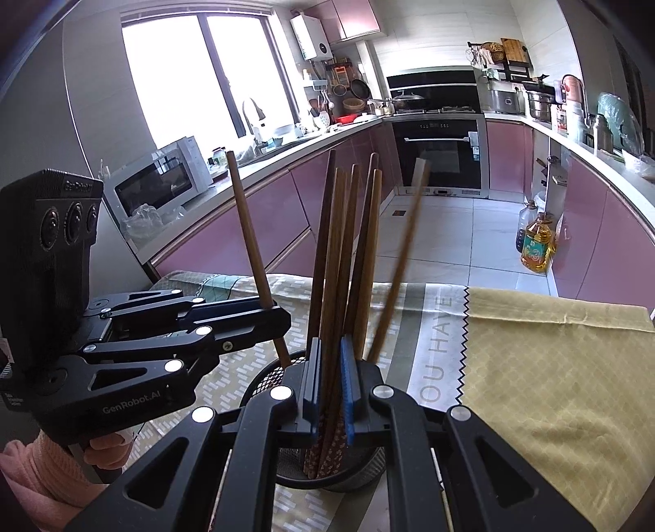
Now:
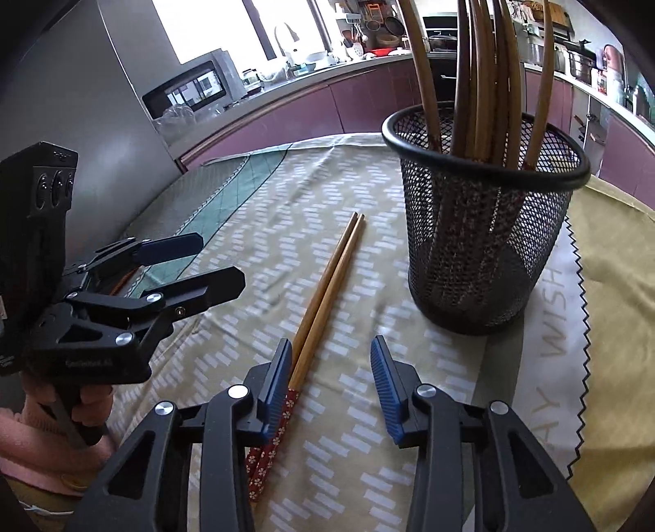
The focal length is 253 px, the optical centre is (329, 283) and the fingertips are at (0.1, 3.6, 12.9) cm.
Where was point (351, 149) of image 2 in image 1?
[279, 298]
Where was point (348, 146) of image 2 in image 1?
[278, 296]
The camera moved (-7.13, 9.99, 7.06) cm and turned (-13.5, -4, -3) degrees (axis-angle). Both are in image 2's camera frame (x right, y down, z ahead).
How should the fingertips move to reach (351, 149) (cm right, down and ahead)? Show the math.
Match in image 1: (279, 298)
Lens distortion: too large to triangulate
Estimated depth ≈ 27.4 cm
Right of the camera ≈ 2.6 cm
Down from the camera ≈ -16.3 cm
From the fingertips = (right, down, depth) - fingertips = (2.6, -16.3, 27.4) - (0.1, 3.6, 12.9) = (2.5, -19.9, 14.5) cm
Between the fingers? no
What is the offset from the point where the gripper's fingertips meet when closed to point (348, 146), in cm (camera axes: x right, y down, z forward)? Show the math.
Match in image 1: (278, 296)
Lens distortion: too large to triangulate
Estimated depth ≈ 27.7 cm
Right of the camera ≈ 2.4 cm
Down from the camera ≈ -16.9 cm
From the fingertips = (right, down, depth) - fingertips = (2.4, -16.9, 27.7) - (0.1, 3.6, 12.9) = (2.3, -20.5, 14.8) cm
Between the fingers? no
